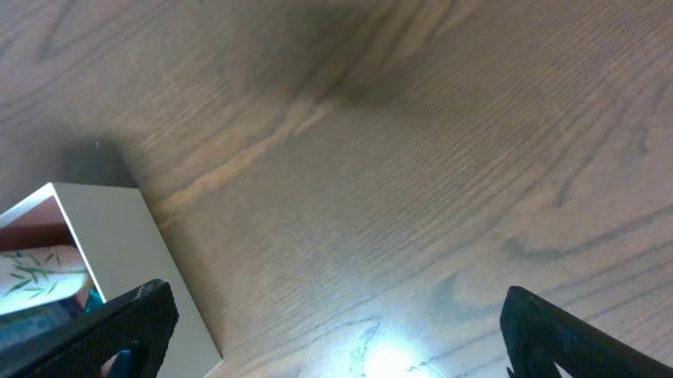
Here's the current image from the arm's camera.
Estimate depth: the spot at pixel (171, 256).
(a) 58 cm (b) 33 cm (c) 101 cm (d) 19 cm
(b)

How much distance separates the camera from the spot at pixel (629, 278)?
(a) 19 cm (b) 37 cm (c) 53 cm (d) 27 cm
(d)

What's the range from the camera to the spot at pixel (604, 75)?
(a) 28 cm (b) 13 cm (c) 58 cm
(a)

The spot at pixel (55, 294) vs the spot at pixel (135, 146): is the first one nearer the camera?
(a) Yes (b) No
(a)

